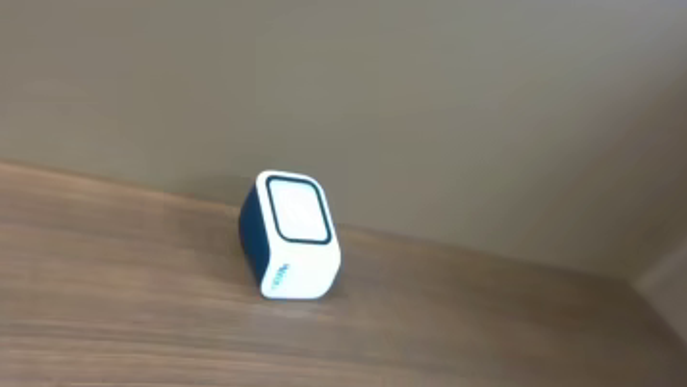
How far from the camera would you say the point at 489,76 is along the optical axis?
0.762 metres

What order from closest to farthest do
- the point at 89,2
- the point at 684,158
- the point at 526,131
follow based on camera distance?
the point at 89,2 → the point at 526,131 → the point at 684,158

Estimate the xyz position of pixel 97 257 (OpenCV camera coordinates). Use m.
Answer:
(-0.241, 0.062, 0.584)

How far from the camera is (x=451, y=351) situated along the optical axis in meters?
0.730

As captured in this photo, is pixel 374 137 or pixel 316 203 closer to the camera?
pixel 316 203

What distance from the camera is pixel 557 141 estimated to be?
86.3cm

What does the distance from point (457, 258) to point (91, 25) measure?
574 mm

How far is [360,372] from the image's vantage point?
24.76 inches

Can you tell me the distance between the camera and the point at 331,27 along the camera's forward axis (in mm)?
659

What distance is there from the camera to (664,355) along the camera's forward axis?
37.78 inches

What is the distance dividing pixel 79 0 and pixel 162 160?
0.198m

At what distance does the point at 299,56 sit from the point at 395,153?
190 mm

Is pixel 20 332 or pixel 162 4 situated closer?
pixel 20 332

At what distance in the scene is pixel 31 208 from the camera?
0.594m

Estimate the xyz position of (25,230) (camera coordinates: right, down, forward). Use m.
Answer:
(-0.306, 0.035, 0.567)

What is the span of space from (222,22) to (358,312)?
1.128 feet

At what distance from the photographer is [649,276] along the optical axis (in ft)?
3.675

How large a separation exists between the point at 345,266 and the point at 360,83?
21.8cm

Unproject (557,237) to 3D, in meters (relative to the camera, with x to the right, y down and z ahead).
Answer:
(0.318, 0.069, 0.994)

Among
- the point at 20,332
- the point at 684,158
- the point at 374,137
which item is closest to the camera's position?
the point at 20,332

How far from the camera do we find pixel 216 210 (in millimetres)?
734

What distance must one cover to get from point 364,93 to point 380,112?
3.5 centimetres

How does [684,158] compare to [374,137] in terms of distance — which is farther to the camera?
[684,158]
